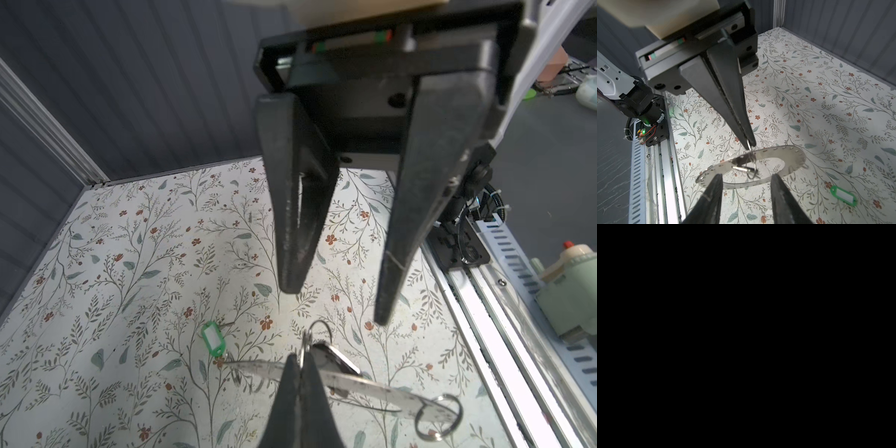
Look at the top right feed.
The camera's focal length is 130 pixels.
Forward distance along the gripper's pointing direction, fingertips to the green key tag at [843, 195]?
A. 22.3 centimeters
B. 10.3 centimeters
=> B.
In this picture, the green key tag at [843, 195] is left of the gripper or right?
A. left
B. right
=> B.
